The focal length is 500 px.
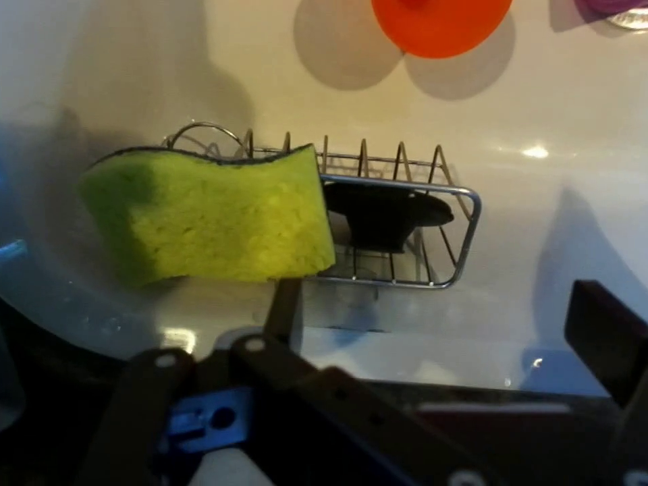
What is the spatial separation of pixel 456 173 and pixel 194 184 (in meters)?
0.240

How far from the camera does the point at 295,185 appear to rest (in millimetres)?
240

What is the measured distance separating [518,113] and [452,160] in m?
0.060

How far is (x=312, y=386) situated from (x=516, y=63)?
0.335m

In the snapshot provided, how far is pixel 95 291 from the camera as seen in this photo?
0.276 metres

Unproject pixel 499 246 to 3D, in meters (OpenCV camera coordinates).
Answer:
(0.123, 0.002, 0.345)

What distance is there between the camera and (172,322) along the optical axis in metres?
0.277

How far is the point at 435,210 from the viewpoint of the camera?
0.918 feet

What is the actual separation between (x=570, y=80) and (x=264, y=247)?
0.856 feet

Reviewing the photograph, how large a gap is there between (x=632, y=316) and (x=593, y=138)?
30.4 cm

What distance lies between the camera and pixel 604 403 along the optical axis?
27.2 centimetres

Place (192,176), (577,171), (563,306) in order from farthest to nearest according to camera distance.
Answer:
(577,171)
(563,306)
(192,176)

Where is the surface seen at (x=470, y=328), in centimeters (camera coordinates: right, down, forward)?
(8.8, 5.1, 29.4)

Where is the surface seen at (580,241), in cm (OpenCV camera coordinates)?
(18.9, -0.1, 35.9)

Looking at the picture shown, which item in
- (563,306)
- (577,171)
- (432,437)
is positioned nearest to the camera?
(432,437)

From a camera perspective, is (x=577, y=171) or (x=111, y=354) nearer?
(x=111, y=354)

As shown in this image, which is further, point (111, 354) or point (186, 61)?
point (186, 61)

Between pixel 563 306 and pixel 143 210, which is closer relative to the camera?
pixel 143 210

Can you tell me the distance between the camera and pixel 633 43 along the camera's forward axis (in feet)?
1.115

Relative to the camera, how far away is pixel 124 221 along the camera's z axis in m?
0.253

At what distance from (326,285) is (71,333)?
13.9cm

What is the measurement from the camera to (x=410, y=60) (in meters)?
0.358

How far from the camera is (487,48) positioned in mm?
349
